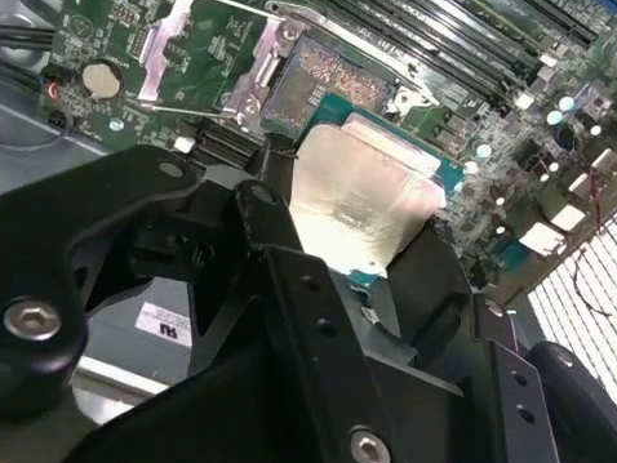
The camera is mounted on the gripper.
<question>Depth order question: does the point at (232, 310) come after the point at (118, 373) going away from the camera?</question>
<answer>No</answer>
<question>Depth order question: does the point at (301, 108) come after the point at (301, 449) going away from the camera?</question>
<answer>Yes</answer>
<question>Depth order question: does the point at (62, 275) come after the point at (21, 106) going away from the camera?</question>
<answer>No</answer>
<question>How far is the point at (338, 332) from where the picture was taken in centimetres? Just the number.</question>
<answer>7.8</answer>
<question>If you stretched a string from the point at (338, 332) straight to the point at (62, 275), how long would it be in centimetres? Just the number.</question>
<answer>4.0</answer>
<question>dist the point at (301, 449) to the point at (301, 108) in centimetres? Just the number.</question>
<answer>23.9</answer>
